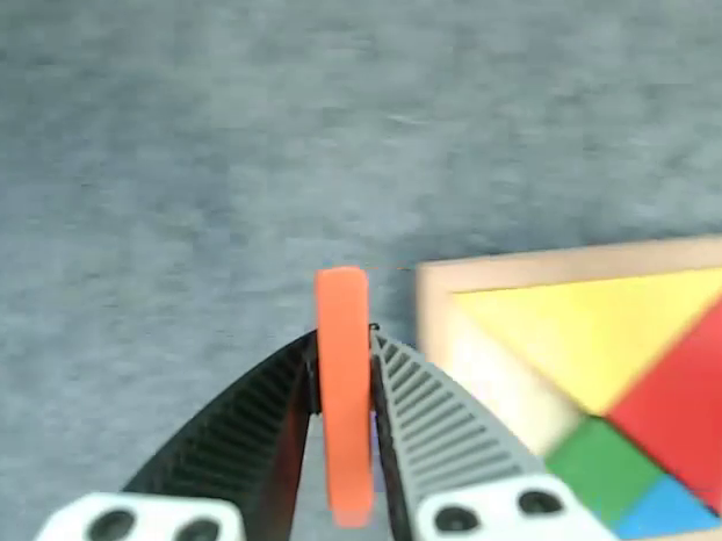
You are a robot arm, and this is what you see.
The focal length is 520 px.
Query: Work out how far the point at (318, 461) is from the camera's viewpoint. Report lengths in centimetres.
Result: About 19.8 cm.
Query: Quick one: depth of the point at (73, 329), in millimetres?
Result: About 189 mm.
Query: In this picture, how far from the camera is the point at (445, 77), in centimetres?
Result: About 16.6 cm.
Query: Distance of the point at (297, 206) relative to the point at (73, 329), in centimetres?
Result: About 9.3 cm.
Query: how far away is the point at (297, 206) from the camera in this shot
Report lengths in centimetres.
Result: About 17.6 cm.
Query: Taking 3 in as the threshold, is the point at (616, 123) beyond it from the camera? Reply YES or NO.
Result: YES.
